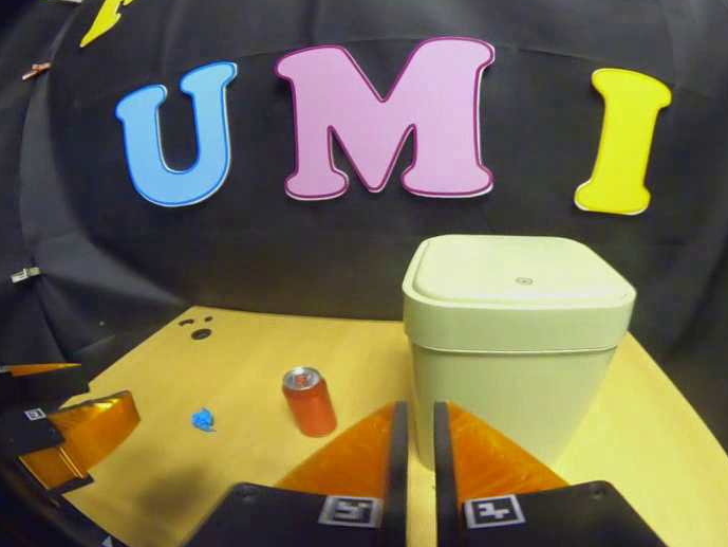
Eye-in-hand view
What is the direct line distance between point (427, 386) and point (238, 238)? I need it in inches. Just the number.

21.5

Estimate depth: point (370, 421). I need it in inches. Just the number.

5.1

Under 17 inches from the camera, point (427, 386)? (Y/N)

Y.

